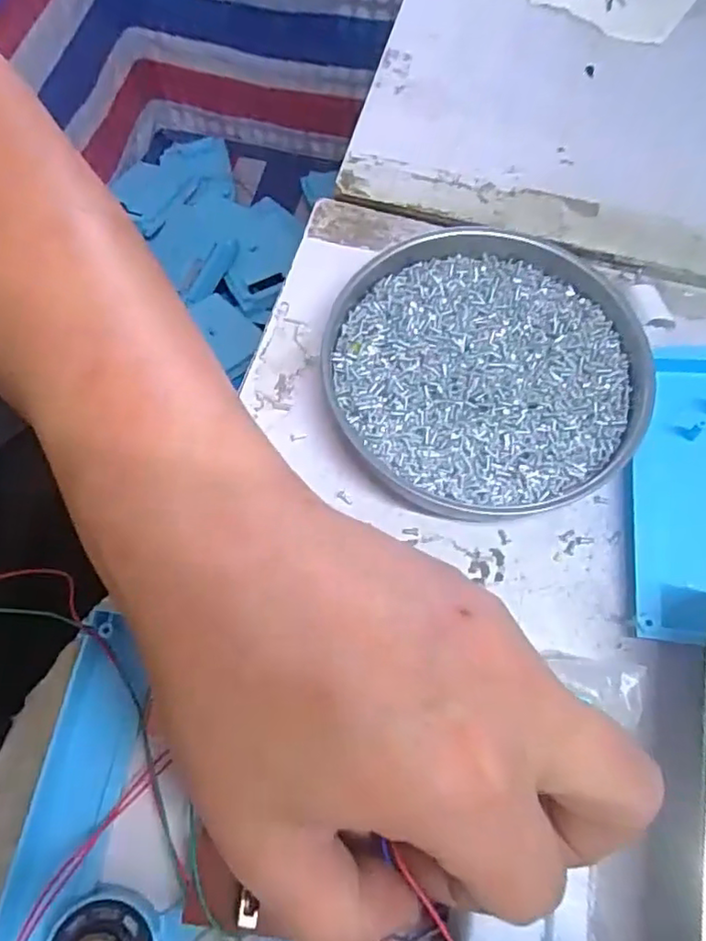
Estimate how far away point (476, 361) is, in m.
0.270
